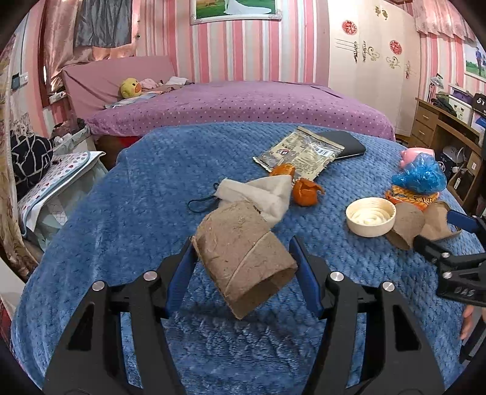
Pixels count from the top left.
How much is the width of the brown cardboard tube at [245, 259]? Answer in a sentence.
The true width of the brown cardboard tube at [245, 259] is 4.2 centimetres.
Give me the depth of the cream paper bowl. Answer in a sentence.
Relative to the camera, the cream paper bowl sits at a depth of 17.0 centimetres.
Let me know the depth of the brown cardboard tube at [245, 259]. Answer in a sentence.
Measured from the camera, the brown cardboard tube at [245, 259] is 8.9 centimetres away.
